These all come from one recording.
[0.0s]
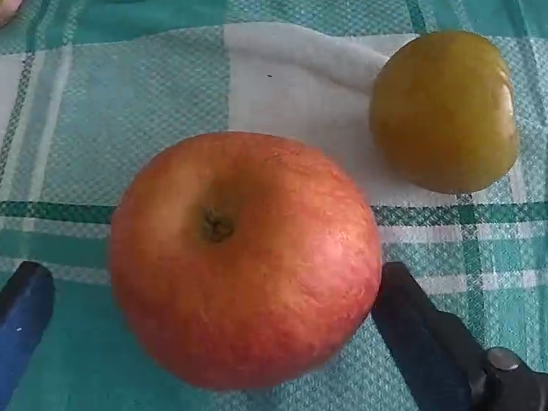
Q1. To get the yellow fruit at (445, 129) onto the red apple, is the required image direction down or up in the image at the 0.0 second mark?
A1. down

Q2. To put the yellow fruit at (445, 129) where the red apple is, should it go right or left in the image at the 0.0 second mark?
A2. left

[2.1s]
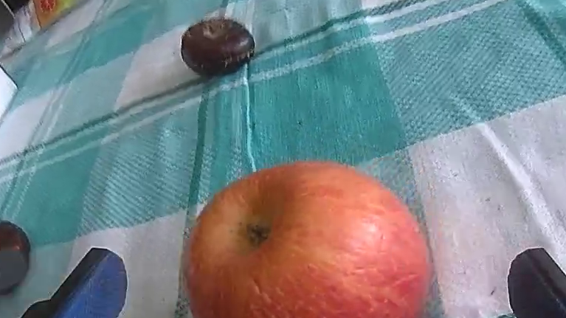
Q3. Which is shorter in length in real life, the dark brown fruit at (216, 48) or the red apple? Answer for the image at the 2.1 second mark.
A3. the dark brown fruit

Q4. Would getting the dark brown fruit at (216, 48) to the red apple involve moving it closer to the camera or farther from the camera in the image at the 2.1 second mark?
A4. closer

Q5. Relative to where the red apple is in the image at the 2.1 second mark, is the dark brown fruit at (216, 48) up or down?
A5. up

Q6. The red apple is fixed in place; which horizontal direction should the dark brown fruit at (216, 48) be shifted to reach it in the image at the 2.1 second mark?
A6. right

